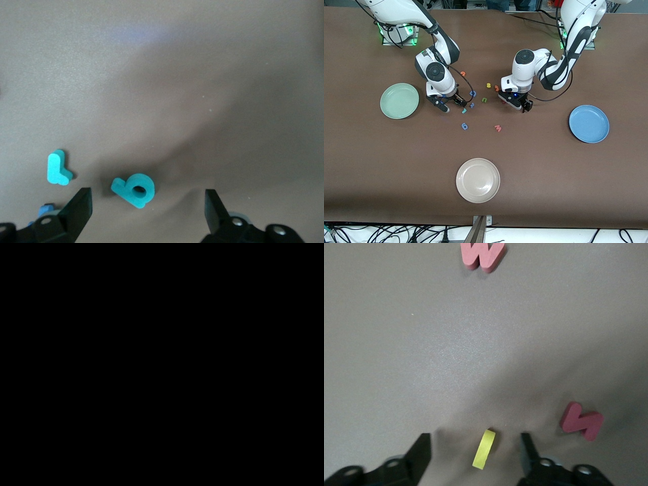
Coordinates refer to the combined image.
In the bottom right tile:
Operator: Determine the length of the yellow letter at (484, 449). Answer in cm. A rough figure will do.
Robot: 3 cm
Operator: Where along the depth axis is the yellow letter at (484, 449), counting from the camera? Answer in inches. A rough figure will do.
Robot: 6 in
